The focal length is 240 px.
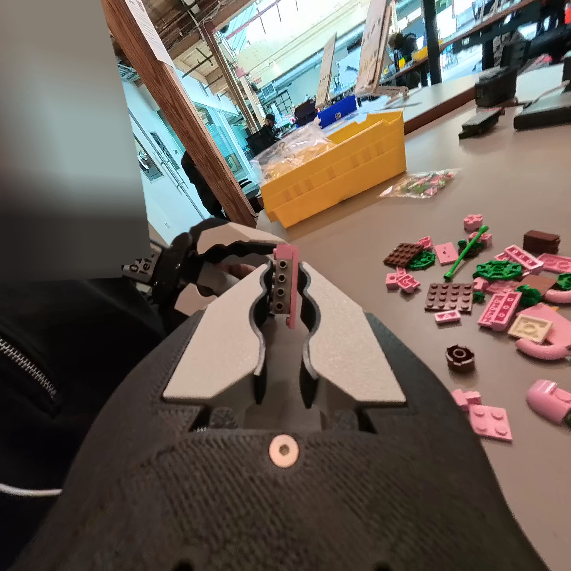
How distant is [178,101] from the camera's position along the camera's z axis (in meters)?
1.55

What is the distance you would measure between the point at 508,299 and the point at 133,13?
84.74 inches

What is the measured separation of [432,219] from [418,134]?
1.518 feet

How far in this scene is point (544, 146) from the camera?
314mm

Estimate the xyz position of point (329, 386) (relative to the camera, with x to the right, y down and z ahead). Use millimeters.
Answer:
(12, 29, 68)

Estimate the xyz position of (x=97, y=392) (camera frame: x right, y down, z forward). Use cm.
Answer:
(-15.5, 8.8, 19.7)

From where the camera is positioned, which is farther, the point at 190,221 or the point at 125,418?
the point at 190,221

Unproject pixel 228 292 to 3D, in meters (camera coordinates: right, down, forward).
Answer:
(-0.025, 0.003, 0.104)

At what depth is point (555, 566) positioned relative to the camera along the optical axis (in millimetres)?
93

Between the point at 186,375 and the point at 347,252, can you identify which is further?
the point at 347,252

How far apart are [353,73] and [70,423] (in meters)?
6.32

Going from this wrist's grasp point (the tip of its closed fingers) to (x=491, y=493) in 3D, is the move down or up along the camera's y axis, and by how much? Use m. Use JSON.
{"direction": "down", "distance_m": 0.056}

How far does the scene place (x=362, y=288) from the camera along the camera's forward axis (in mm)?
267

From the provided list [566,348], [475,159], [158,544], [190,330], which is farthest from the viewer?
[475,159]

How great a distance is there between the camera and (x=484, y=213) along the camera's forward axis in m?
0.27

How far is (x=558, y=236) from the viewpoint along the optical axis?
7.27 inches

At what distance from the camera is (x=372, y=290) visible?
25.6cm

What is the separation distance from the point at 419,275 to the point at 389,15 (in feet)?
3.76

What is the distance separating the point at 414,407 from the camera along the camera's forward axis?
0.203 feet

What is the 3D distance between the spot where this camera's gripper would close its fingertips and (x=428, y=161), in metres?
0.46

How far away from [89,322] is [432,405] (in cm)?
26.4

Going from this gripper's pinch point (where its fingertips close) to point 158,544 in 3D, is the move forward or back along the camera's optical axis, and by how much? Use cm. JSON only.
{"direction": "back", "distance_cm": 11.4}

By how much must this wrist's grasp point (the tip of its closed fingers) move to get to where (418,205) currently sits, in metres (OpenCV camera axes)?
(0.193, -0.102, 0.195)

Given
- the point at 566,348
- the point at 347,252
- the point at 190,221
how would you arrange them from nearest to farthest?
the point at 566,348
the point at 347,252
the point at 190,221

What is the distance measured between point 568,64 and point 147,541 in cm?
73.1

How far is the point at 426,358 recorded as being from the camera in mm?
176

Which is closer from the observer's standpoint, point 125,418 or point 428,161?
point 125,418
